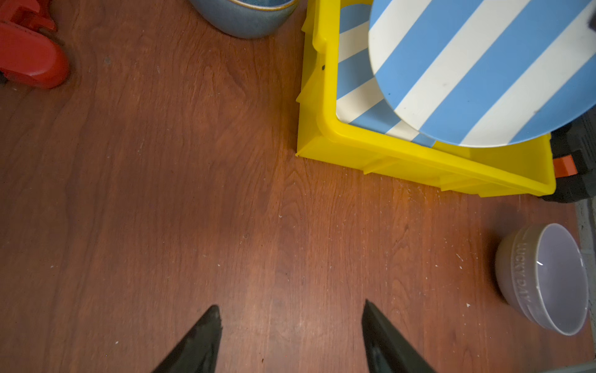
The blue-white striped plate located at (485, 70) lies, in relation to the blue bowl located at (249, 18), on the right side of it in the image.
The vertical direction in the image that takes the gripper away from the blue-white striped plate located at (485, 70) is down.
